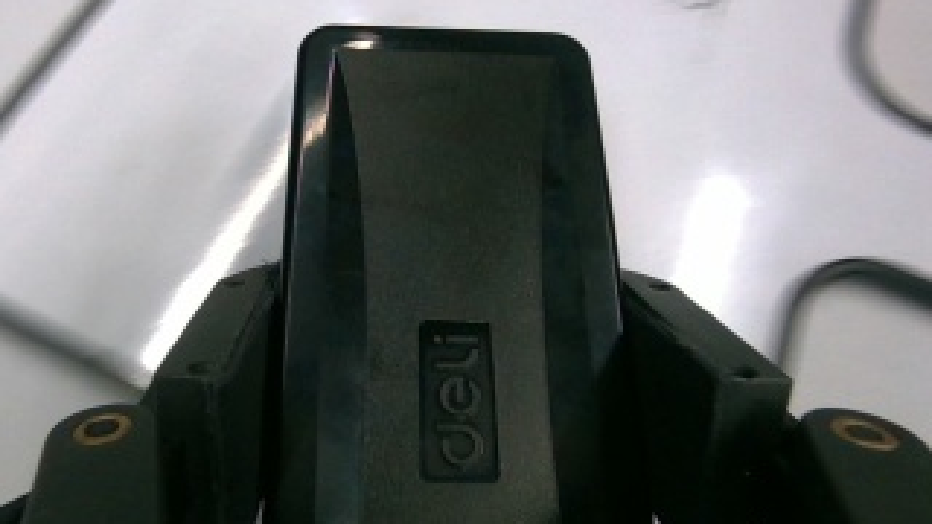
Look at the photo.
### How long is the small label please in mm?
19 millimeters end to end.

